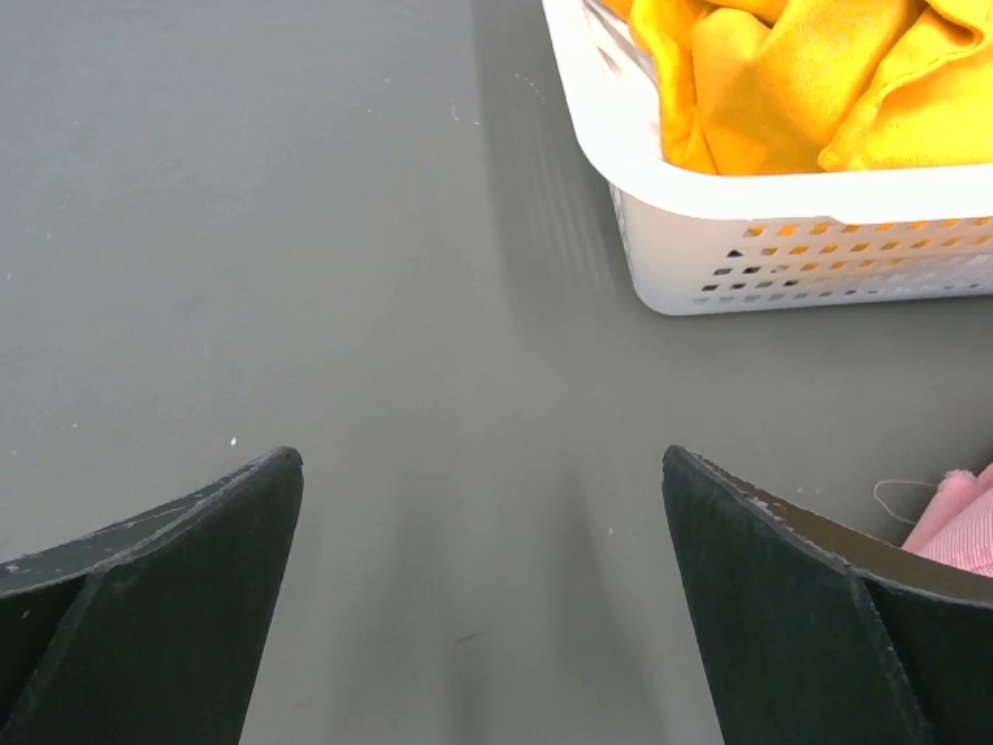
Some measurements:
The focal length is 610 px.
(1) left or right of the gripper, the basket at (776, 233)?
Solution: Right
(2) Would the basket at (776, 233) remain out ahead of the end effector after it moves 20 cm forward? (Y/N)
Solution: N
